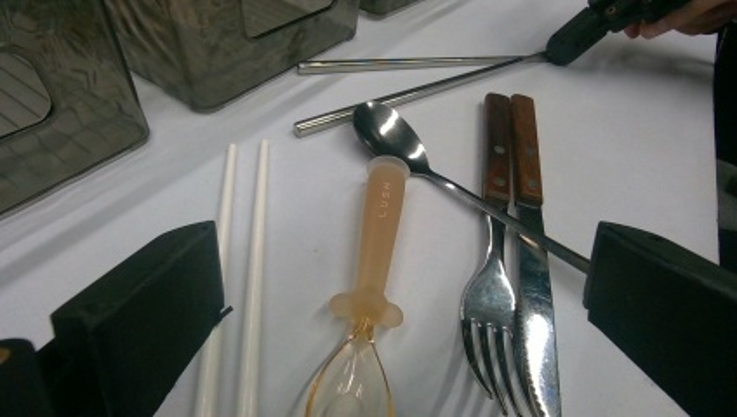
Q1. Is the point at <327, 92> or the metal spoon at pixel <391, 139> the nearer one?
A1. the metal spoon at pixel <391, 139>

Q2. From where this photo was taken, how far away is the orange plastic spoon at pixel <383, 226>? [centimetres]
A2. 15.9 cm

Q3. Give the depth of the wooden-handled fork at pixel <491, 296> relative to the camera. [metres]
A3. 0.156 m

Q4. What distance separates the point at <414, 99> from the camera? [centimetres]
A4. 25.1 cm

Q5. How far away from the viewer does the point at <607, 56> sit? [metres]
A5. 0.341 m

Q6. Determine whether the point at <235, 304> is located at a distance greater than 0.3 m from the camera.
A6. nope

